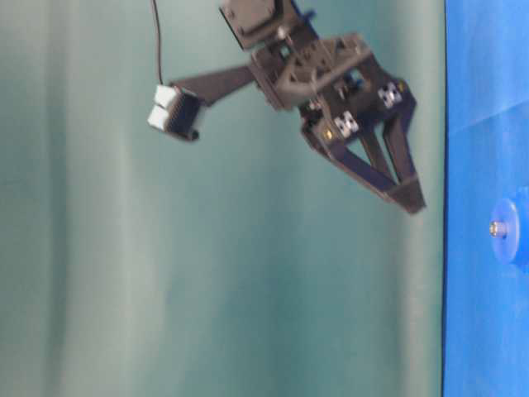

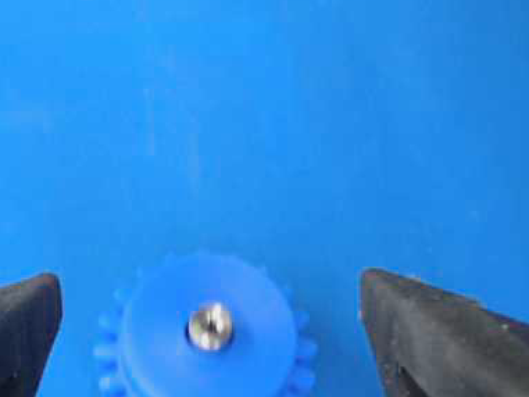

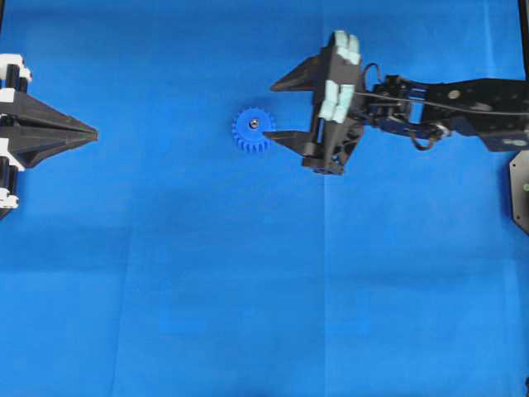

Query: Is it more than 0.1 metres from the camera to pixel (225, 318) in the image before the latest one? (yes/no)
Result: Yes
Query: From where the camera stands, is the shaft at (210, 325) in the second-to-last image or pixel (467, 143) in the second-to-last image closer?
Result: Between the shaft at (210, 325) in the second-to-last image and pixel (467, 143) in the second-to-last image, the one more in the foreground is the shaft at (210, 325) in the second-to-last image.
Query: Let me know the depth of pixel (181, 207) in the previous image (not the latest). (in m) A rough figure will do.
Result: The distance between the camera and pixel (181, 207) in the previous image (not the latest) comes out to 0.31 metres.
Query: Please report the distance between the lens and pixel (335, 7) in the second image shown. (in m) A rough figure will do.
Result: Pixel (335, 7) in the second image shown sits 0.35 metres from the camera.
